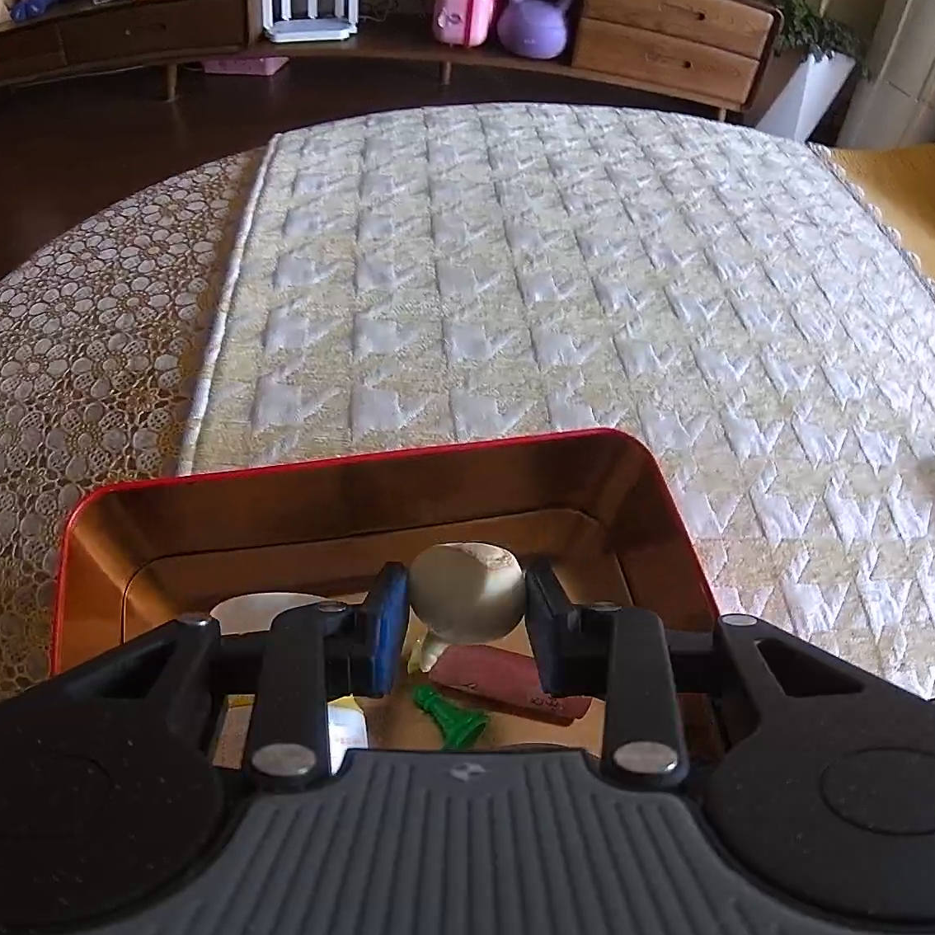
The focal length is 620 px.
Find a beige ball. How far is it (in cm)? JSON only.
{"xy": [465, 589], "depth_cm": 13.2}
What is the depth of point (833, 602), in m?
0.229
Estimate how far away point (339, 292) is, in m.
0.310
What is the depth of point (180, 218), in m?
0.347
